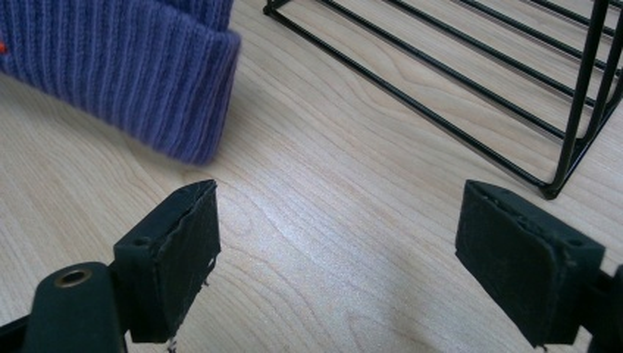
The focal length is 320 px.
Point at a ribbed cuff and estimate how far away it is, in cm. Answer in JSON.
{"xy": [132, 66], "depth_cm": 13.4}
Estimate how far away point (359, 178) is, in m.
0.150
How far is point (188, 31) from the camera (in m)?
0.125
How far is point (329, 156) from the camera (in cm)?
15.6
